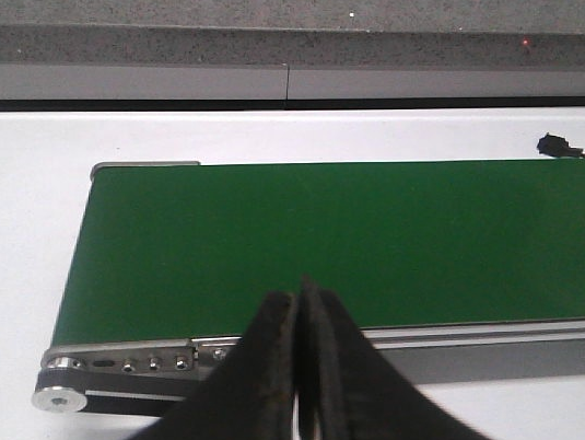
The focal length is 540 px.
Q: Pixel (396, 158) or pixel (381, 374): which one is nearer the camera? Format: JSON
A: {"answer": "pixel (381, 374)"}
Q: Is the distance from the camera to pixel (249, 293) smaller than the distance from the camera to pixel (322, 104)? Format: JSON
A: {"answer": true}
Q: Can you estimate how far pixel (472, 208) is from pixel (322, 104)? (Unit: inches) Round it. Format: JSON
A: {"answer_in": 10}
Q: Depth of pixel (419, 154) minus depth of pixel (472, 208)? (Unit: inches) Round it. Format: JSON
A: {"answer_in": 6}
